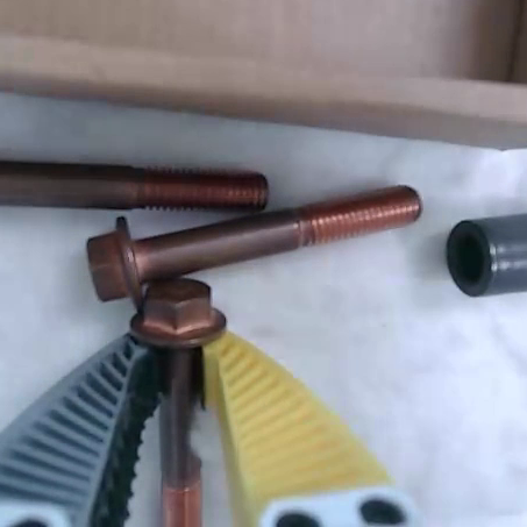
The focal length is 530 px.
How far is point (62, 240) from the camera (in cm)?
13.2
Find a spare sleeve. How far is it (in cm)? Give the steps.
Location: (519, 254)
Opposite edges: (506, 215), (515, 293)
Size in the image = √((515 − 506)² + (293 − 215)²) = 79 px
True size ≈ 1.9 cm
Depth = focal length × true size ÷ size in the image = 530 × 1.9 ÷ 79 = 12.7 cm
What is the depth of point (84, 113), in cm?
12.7
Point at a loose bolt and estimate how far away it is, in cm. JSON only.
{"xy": [61, 185], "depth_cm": 12.2}
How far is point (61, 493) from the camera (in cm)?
8.0
